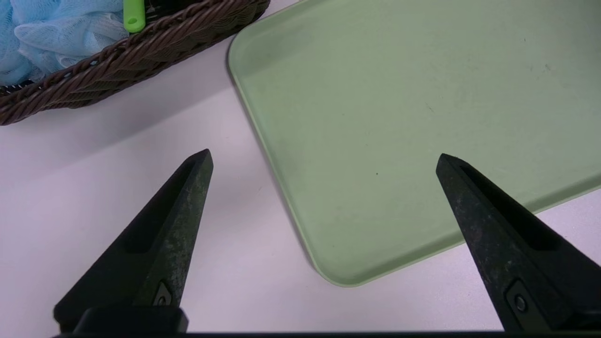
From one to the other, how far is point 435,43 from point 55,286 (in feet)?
1.497

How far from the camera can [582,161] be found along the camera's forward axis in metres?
0.270

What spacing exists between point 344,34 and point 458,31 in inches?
4.21

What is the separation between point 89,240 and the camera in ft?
1.029

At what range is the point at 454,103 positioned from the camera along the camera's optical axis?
28.2 centimetres

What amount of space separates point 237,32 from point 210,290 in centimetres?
25.9

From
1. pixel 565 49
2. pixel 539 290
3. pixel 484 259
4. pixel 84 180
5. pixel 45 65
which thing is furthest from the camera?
pixel 84 180

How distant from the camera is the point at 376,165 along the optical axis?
28.7 cm

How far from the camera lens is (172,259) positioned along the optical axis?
0.083 m

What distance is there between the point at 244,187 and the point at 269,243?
0.197 feet

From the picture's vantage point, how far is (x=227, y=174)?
0.303 metres

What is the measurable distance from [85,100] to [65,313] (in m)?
0.308

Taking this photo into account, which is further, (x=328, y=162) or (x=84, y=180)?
(x=84, y=180)

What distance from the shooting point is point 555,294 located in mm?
65

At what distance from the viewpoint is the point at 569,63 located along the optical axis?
0.274 meters

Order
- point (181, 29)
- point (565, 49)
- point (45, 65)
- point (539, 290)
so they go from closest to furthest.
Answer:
1. point (539, 290)
2. point (181, 29)
3. point (45, 65)
4. point (565, 49)

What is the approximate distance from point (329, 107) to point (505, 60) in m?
0.169

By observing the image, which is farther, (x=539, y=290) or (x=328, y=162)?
(x=328, y=162)

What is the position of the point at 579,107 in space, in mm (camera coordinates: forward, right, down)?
(272, 253, -58)

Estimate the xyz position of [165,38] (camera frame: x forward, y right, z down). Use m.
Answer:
(0.209, -0.094, -0.092)

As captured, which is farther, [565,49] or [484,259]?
[565,49]

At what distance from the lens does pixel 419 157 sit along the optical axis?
28.4cm

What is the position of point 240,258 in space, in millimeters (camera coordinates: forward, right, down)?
(298, -58, 86)
